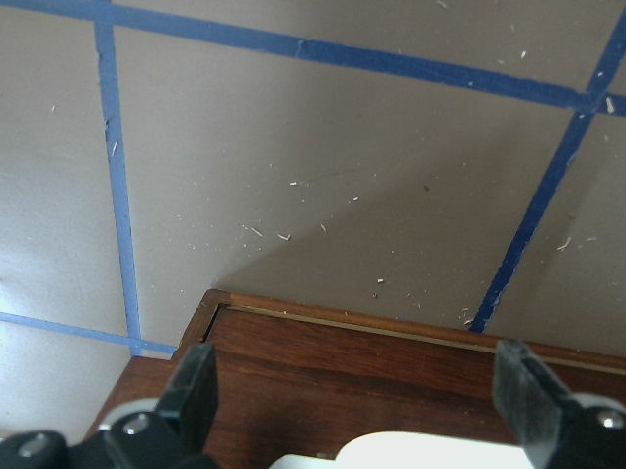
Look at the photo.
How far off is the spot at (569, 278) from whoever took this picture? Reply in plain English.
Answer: The distance from the camera to the spot at (569, 278) is 27.2 cm.
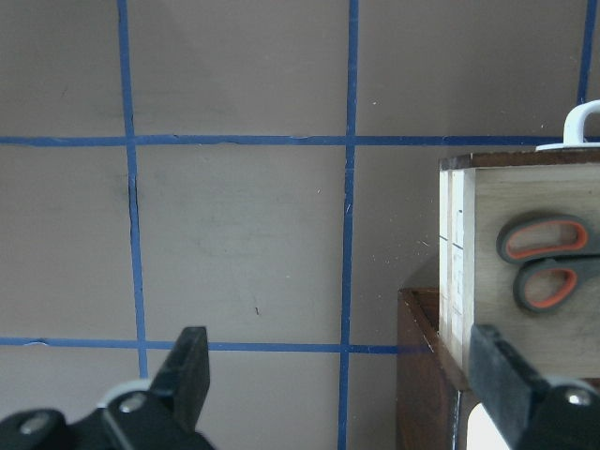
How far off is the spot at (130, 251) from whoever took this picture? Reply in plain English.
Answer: The distance from the camera to the spot at (130, 251) is 48.4 cm.
